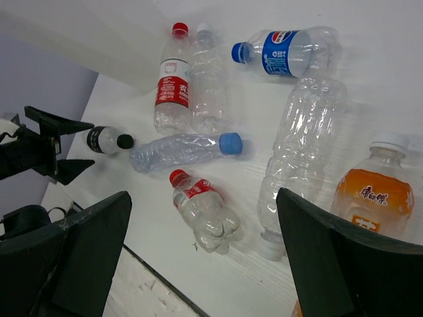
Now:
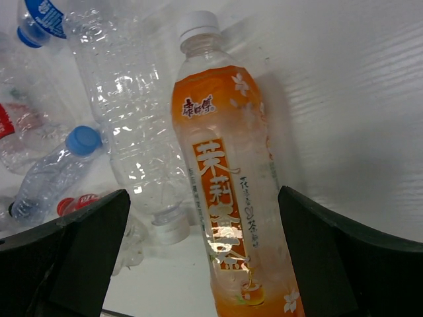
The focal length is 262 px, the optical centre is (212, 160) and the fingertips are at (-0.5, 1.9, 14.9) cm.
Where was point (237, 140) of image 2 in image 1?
[387, 232]
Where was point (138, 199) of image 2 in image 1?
[267, 214]
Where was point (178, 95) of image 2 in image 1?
[362, 179]
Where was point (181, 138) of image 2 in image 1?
[345, 205]
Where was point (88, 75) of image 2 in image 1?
[289, 120]
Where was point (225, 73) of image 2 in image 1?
[404, 187]
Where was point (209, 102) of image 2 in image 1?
[384, 197]
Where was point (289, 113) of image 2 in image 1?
[416, 229]
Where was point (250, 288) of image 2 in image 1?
out of view
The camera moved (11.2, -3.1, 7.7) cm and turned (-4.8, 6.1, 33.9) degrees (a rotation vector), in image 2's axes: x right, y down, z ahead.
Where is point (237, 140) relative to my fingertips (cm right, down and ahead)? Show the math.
In image 1: (387, 232)
Lens distortion: small
Without the rotation = (387, 232) rotated by (4.8, -6.1, -33.9) degrees = (353, 112)
Shift in x = 353 - 237 = 116 px
Pixels from centre = 353 - 212 = 141 px
Depth = (focal length · move right - pixels from centre · move ahead) / shift = (262 · 11.2 - 141 · 7.7) / 116 = (2934.4 - 1085.7) / 116 = 1848.7 / 116 = 15.9 cm
Right of the camera = (x - centre x) · depth / focal length = (237 - 212) · 15.9 / 262 = 1.5 cm
Down from the camera = (y - centre y) · depth / focal length = (140 - 160) · 15.9 / 262 = -1.2 cm
From the fingertips = (right, down, depth) - fingertips = (1.5, -1.2, 15.9) - (-0.5, 1.9, 14.9) = (2.0, -3.1, 1.0) cm
Between the fingers? no
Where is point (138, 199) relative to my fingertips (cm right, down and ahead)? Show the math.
In image 1: (267, 214)
Lens distortion: small
Without the rotation = (267, 214) rotated by (4.8, -6.1, -33.9) degrees = (253, 161)
Shift in x = 253 - 138 = 115 px
Pixels from centre = 253 - 212 = 41 px
Depth = (focal length · move right - pixels from centre · move ahead) / shift = (262 · 11.2 - 41 · 7.7) / 115 = (2934.4 - 315.7) / 115 = 2618.7 / 115 = 22.8 cm
Right of the camera = (x - centre x) · depth / focal length = (138 - 212) · 22.8 / 262 = -6.4 cm
Down from the camera = (y - centre y) · depth / focal length = (199 - 160) · 22.8 / 262 = 3.4 cm
From the fingertips = (right, down, depth) - fingertips = (-6.4, 3.4, 22.8) - (-0.5, 1.9, 14.9) = (-5.9, 1.5, 7.9) cm
Between the fingers? no
